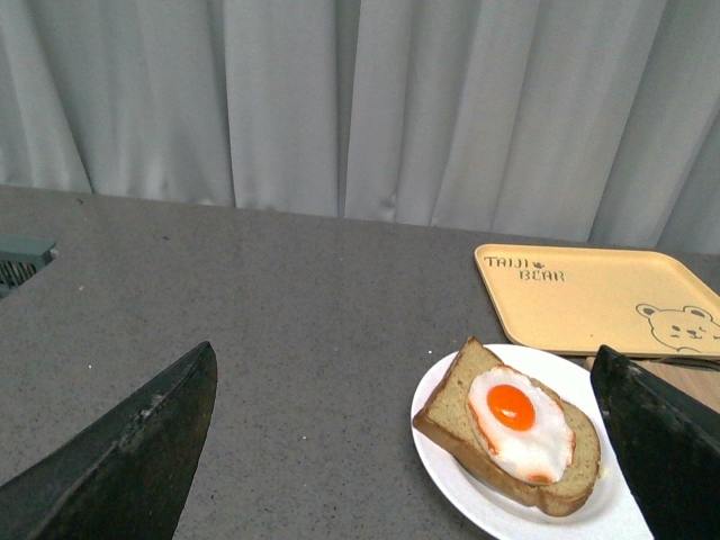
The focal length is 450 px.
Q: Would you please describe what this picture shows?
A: Between a gripper's two dark fingers, a slice of bread topped with a fried egg sits on a white plate on a dark speckled surface, with a yellow bear-themed tray behind it and a pale grey curtain in the background.
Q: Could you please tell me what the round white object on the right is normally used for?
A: It is a plate, which is normally used for serving and holding food.
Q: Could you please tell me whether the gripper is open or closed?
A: The gripper is open, with its two dark fingers spread wide apart.
Q: Looking at this photo, is the surface at x=395, y=127 or the surface at x=684, y=349 farther from where the picture was taken?
A: surface at x=395, y=127
